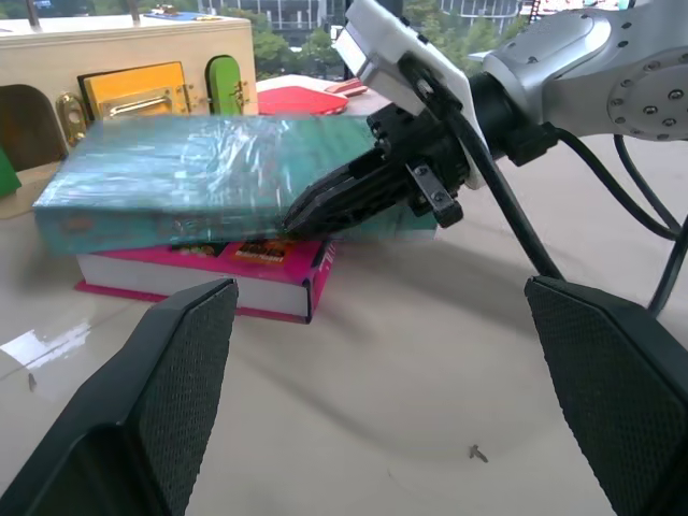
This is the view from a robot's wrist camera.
### Compute the norm of the vector from the spot at (20,353) to the spot at (177,303). In centimeters, please. Just the number.
18.2

### Compute the norm of the vector from the spot at (22,212) to the spot at (560,320). In centimeters, please. Just the number.
37.6

### Compute the norm of the vector from the spot at (59,357) to the spot at (626,366). In centimeters, please. Just the number.
23.0

